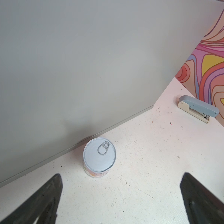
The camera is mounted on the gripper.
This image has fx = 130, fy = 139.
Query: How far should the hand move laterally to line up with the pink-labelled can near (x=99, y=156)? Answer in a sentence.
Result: Measured sideways from the fingers, the position of the pink-labelled can near (x=99, y=156) is 4.6 centimeters left.
